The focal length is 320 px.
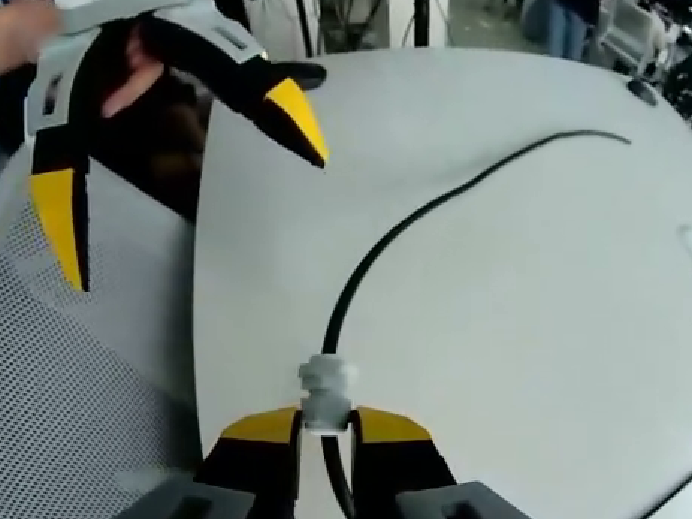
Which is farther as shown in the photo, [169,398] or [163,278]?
[163,278]

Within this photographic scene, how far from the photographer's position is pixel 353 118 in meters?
0.337

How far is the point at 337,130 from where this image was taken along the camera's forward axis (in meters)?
0.326

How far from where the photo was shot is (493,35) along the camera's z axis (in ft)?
7.729

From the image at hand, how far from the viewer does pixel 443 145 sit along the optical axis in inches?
12.10

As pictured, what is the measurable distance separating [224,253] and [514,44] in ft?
11.294

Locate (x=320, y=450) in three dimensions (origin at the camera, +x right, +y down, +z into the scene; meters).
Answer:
(-0.013, 0.119, 0.171)

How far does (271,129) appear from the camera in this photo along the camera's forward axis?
15.1 centimetres

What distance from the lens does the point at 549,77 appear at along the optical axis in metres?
0.419

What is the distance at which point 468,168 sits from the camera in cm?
29.0

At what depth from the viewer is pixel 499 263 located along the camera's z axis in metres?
0.234

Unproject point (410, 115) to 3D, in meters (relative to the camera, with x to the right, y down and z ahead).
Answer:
(0.078, -0.166, 0.337)

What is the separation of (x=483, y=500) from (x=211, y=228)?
0.275 meters

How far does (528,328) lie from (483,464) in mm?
103

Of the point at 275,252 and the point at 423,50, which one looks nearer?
the point at 275,252

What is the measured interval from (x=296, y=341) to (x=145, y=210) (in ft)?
0.612

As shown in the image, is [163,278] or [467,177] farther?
[467,177]

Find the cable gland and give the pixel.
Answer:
(325, 391)
